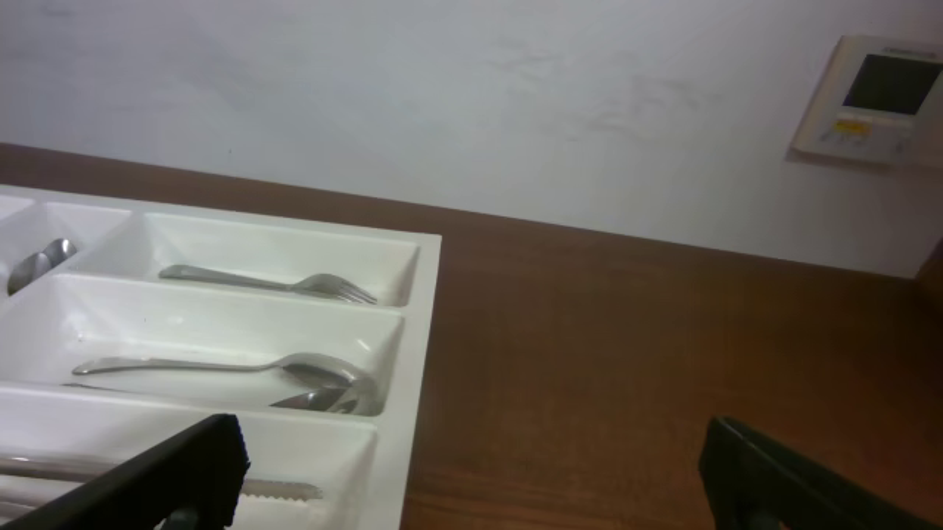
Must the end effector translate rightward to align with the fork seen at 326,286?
no
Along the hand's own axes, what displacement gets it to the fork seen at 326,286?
left 12.6 cm; down 12.1 cm; forward 30.0 cm
